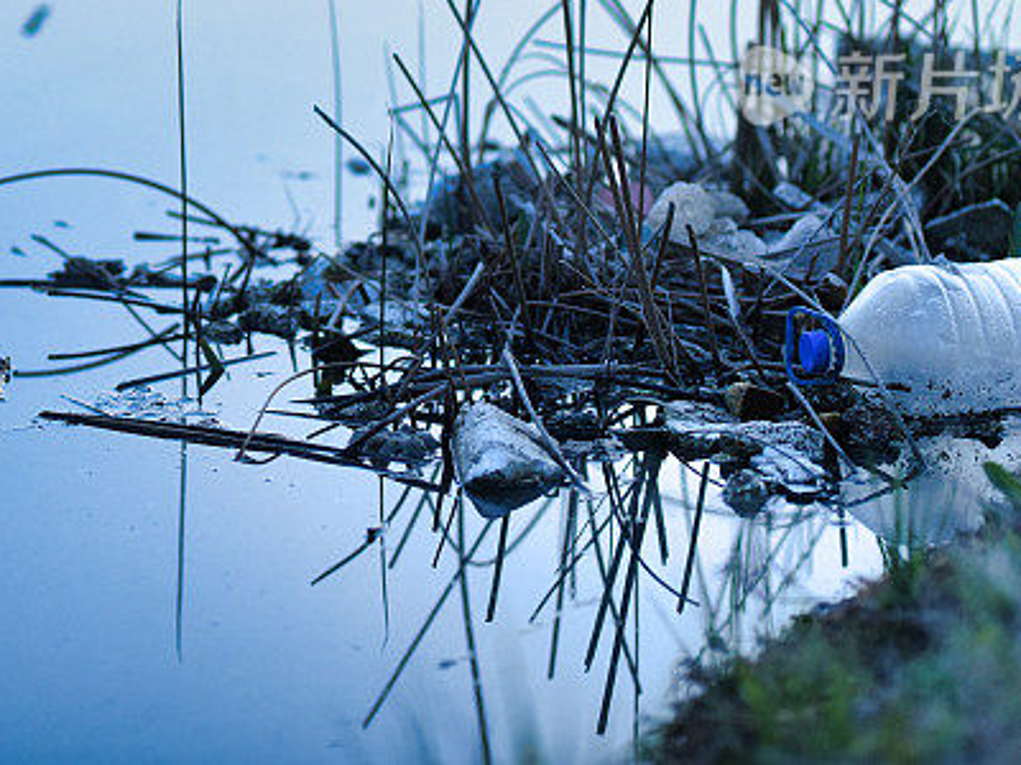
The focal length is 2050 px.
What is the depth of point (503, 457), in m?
1.800
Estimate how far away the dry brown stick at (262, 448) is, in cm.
189.9
